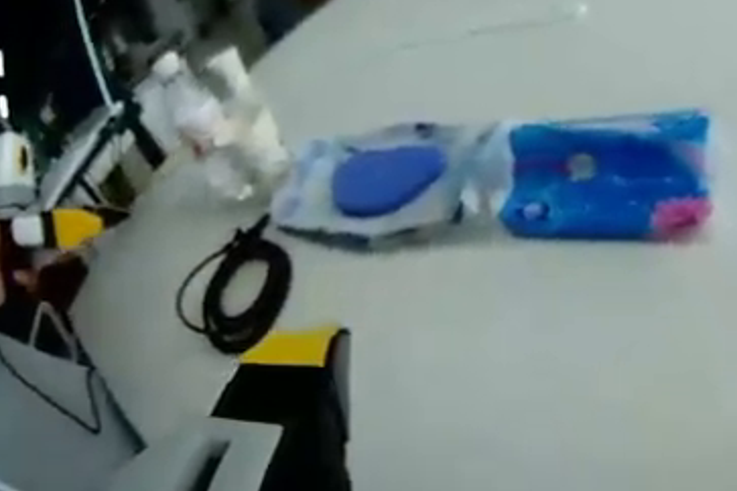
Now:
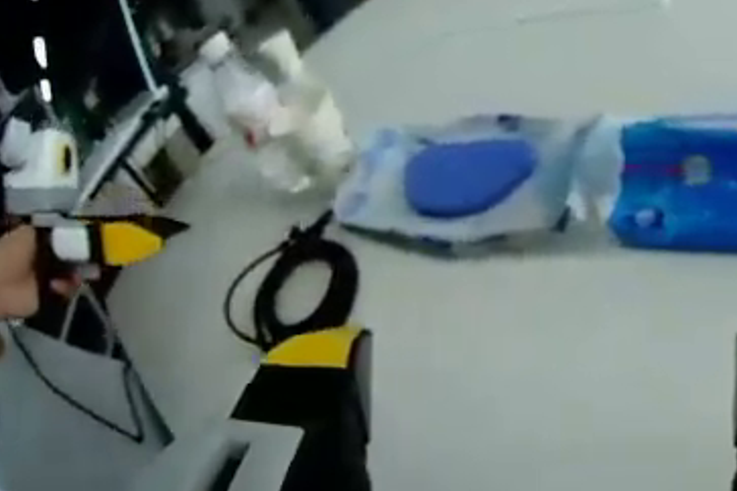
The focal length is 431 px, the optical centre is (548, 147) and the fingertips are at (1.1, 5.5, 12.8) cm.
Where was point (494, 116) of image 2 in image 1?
[412, 125]
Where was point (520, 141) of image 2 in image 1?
[433, 146]
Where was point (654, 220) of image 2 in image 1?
[541, 212]
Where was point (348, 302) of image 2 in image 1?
[282, 295]
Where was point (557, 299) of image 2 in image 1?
[455, 283]
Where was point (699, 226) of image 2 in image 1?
[581, 217]
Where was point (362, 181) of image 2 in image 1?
[296, 187]
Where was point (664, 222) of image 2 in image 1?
[550, 214]
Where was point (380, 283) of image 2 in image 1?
[311, 277]
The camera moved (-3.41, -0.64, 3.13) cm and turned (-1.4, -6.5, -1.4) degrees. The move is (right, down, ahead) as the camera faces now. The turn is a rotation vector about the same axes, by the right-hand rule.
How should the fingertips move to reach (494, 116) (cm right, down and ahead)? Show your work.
Match in image 1: (412, 125)
Lens distortion: too large to triangulate
Estimated depth ~ 35.7 cm
Right of the camera = (x - centre x) * depth / focal length = (494 - 548) * 35.7 / 431 = -4.5 cm
Down from the camera = (y - centre y) * depth / focal length = (116 - 147) * 35.7 / 431 = -2.6 cm
From the fingertips = (right, down, depth) - fingertips = (-4.5, -2.6, 35.7) - (1.1, 5.5, 12.8) = (-5.6, -8.1, 22.9) cm
Would closing now pinch that exact spot? no
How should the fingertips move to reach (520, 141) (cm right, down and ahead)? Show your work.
Match in image 1: (433, 146)
Lens distortion: too large to triangulate
Estimated depth ~ 31.7 cm
Right of the camera = (x - centre x) * depth / focal length = (520 - 548) * 31.7 / 431 = -2.1 cm
Down from the camera = (y - centre y) * depth / focal length = (141 - 147) * 31.7 / 431 = -0.4 cm
From the fingertips = (right, down, depth) - fingertips = (-2.1, -0.4, 31.7) - (1.1, 5.5, 12.8) = (-3.2, -5.9, 18.9) cm
Would closing now pinch that exact spot? no
